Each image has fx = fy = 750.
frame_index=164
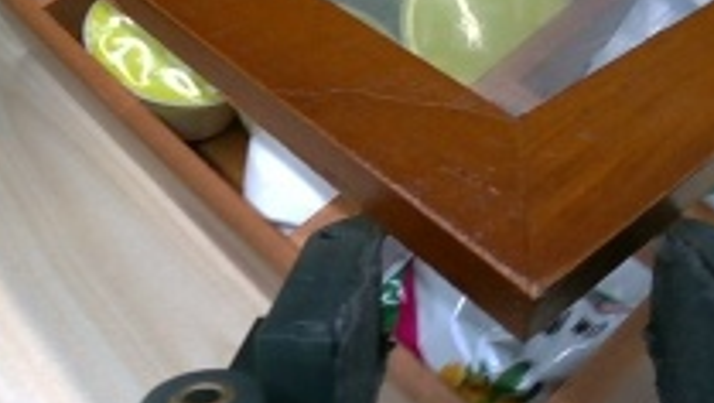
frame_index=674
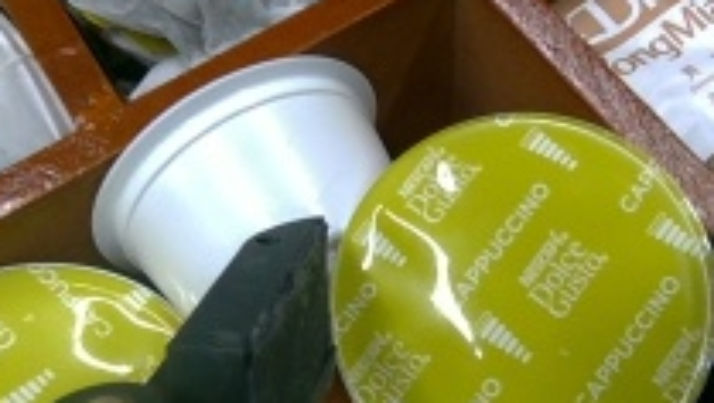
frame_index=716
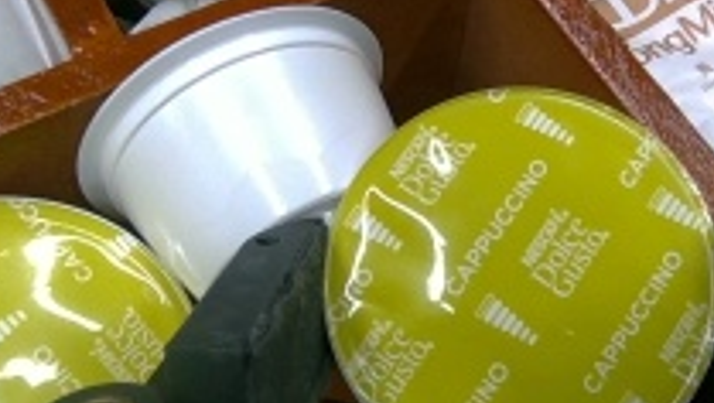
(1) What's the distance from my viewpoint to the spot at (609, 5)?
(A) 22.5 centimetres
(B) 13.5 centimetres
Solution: (B)
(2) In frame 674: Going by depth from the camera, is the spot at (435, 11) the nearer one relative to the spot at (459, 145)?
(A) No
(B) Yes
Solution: (A)
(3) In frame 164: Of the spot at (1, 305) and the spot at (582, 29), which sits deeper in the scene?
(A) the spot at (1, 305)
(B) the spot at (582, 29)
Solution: (A)
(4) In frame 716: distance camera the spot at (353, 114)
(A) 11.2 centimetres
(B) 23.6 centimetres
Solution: (A)
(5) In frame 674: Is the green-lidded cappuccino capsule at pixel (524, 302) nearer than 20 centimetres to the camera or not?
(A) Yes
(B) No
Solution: (A)
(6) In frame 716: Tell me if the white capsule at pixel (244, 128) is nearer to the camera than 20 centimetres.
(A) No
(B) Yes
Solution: (B)
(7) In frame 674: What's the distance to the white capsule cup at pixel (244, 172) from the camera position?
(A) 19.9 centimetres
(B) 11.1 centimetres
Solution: (B)
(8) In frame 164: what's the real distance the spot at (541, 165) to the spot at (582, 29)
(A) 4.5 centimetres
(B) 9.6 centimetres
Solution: (B)
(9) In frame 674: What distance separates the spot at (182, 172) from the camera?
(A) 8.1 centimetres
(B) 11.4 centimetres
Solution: (B)
